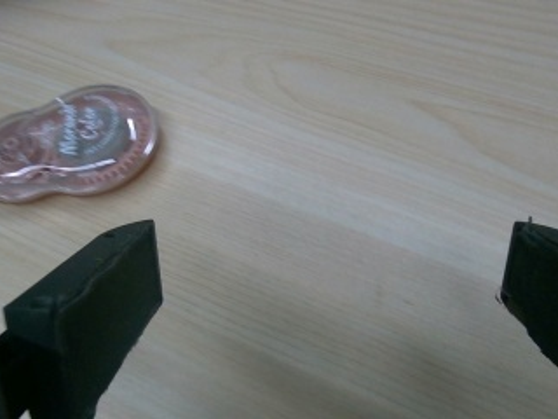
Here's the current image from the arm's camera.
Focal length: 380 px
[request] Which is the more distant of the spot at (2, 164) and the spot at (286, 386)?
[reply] the spot at (2, 164)
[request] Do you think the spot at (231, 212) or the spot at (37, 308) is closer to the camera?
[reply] the spot at (37, 308)
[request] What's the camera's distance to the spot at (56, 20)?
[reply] approximately 8.5 in
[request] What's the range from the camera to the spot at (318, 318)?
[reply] approximately 4.9 in
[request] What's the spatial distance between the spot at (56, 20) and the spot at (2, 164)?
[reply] approximately 4.3 in
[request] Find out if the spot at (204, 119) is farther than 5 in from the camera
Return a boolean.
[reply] true
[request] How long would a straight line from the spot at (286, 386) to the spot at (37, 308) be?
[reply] approximately 3.2 in
